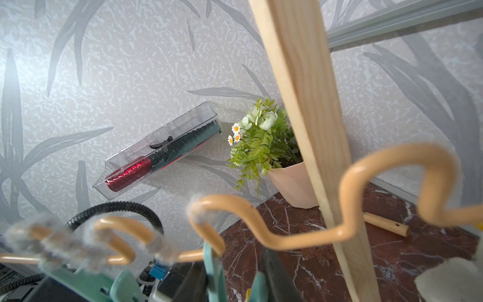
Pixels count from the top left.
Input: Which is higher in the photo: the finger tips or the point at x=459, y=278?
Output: In the photo, the finger tips appear higher than the point at x=459, y=278.
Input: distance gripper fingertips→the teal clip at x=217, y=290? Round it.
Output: About 1 in from the teal clip at x=217, y=290.
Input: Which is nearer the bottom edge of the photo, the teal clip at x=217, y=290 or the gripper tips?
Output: The teal clip at x=217, y=290 is closer to the bottom edge than the gripper tips.
